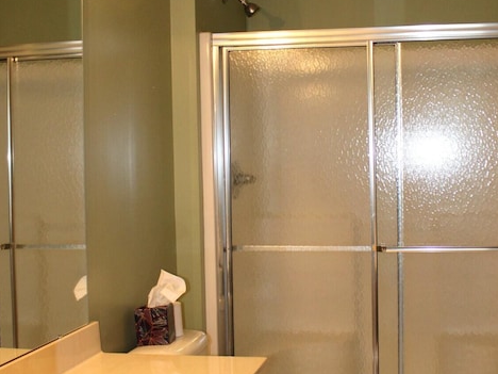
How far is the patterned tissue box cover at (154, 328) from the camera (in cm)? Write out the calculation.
Edges: (146, 305), (146, 346)
Real size ≈ 14.0 cm
Size in pixels = 346 - 305 = 41 px
Focal length ≈ 820 px
Depth = focal length × real size / size in pixels = 820 × 14.0 / 41 = 280.0 cm
